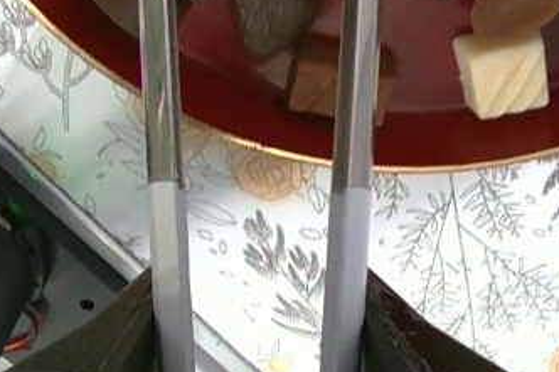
The width across the cream cube @ (502,66) works out to 2.6cm.
The cream cube @ (502,66) lies at roughly 23.1cm from the camera.
